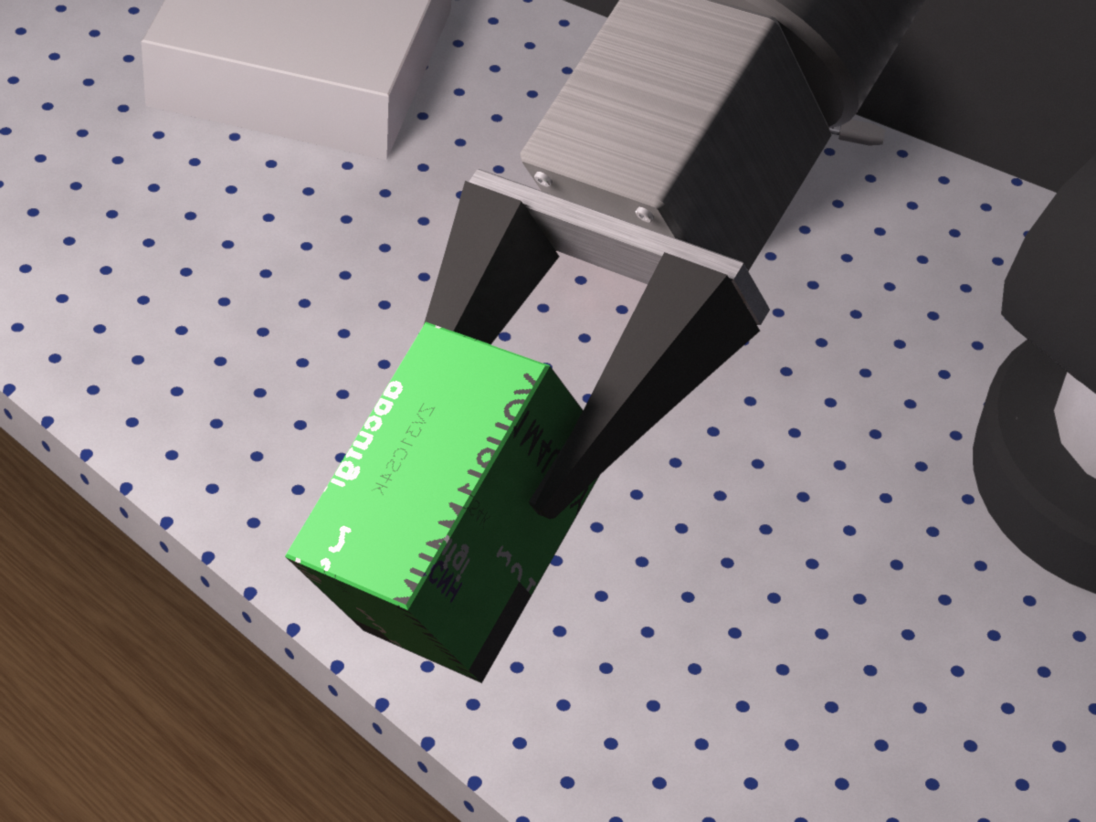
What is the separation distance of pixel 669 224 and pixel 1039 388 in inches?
15.69

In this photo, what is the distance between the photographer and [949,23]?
1096 mm

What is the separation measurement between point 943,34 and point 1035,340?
205 mm

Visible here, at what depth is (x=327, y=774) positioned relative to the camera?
1.702 meters

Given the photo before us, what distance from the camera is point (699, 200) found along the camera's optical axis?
2.135 ft

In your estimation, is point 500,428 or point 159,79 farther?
point 159,79

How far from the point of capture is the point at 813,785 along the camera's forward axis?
91.5cm

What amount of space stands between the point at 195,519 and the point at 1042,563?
334 millimetres

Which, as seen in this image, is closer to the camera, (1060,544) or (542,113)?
(1060,544)

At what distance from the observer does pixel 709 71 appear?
2.139 feet

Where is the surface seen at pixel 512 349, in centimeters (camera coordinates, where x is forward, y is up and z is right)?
(104.6, 2.6, -1.5)

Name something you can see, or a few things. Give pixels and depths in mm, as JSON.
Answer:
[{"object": "box", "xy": [445, 502], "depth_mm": 621}]

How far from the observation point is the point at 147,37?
3.603 ft

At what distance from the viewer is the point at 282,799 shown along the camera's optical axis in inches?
66.42

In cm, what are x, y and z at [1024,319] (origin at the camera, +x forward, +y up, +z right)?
(95.0, 3.5, 18.2)

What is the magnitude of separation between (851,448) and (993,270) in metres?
0.129

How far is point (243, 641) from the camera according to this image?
1770 mm
